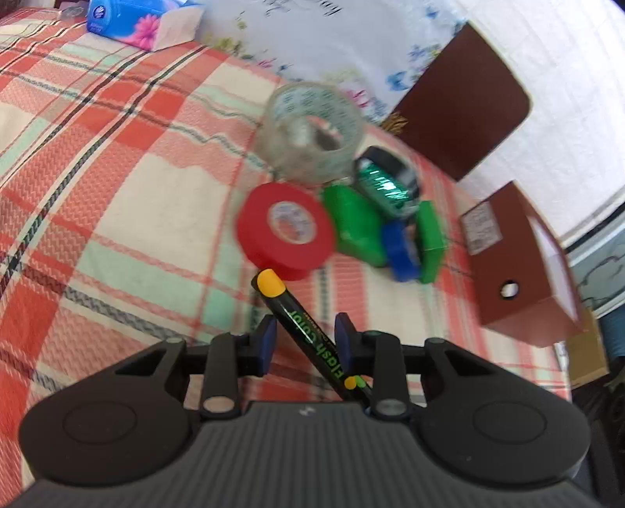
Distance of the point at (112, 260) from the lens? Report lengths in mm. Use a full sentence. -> In camera coordinates, the point at (112, 260) has a depth of 141 mm.
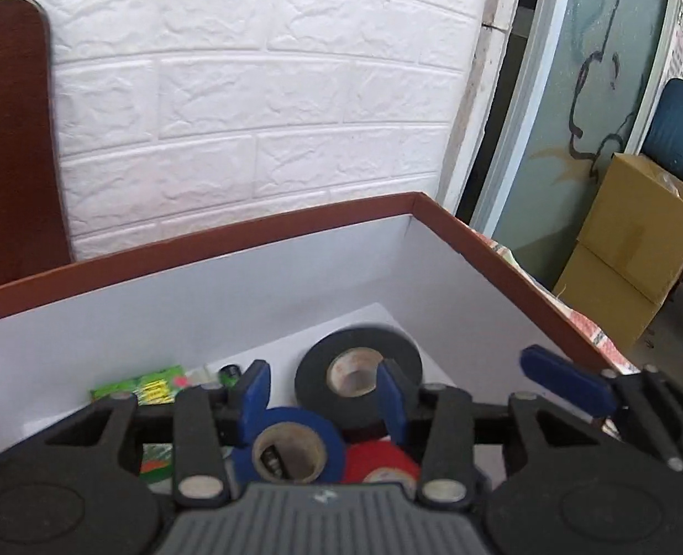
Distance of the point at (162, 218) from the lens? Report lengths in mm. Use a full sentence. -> In camera coordinates, the point at (162, 218) has a depth of 353 mm.
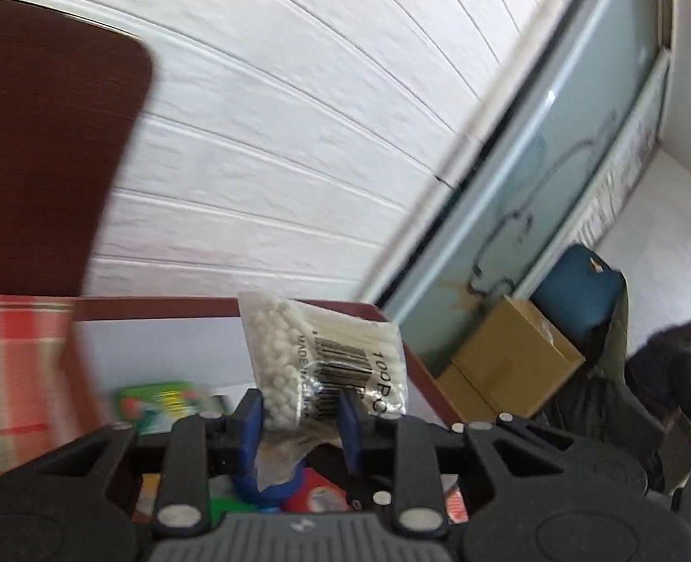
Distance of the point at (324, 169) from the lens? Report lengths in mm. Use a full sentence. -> In camera coordinates, the point at (324, 169) has a depth of 492 mm.
